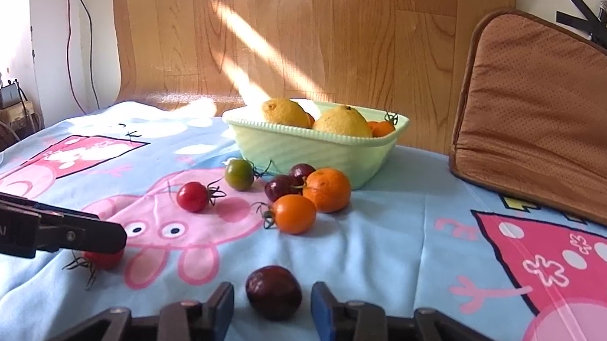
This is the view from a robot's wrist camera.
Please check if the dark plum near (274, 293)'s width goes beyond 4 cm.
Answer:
No
